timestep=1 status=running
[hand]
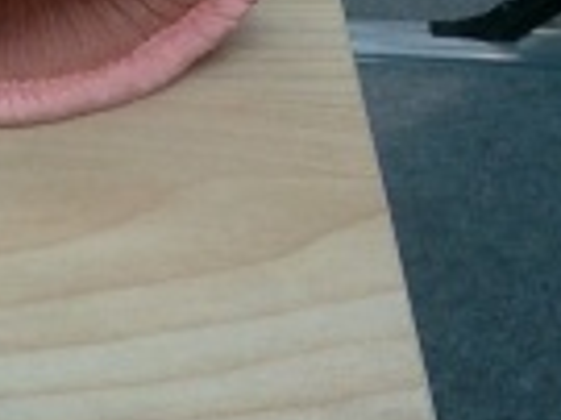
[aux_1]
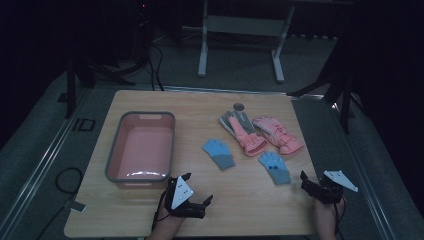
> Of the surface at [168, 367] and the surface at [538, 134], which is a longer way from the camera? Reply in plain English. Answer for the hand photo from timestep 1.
As for the surface at [168, 367] and the surface at [538, 134], the farther away is the surface at [538, 134].
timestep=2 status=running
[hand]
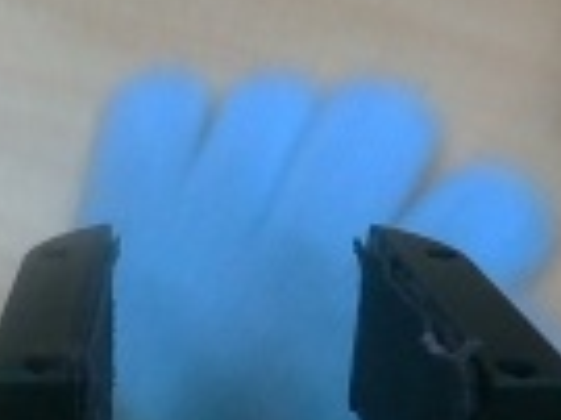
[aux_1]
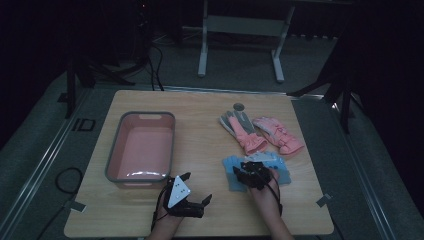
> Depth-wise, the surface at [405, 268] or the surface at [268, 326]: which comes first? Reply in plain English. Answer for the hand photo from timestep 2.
Comparing the surface at [405, 268] and the surface at [268, 326], the smaller distance from the camera belongs to the surface at [405, 268].
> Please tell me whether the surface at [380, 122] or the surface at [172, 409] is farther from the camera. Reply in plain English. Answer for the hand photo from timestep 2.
Between the surface at [380, 122] and the surface at [172, 409], the greater distance from the camera belongs to the surface at [380, 122].
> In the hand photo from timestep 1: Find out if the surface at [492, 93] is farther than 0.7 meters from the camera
yes
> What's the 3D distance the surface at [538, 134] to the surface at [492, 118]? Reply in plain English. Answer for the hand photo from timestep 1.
Measured in 3D, the distance from the surface at [538, 134] to the surface at [492, 118] is 0.058 meters.
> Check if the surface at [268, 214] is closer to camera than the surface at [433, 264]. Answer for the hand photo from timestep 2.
no
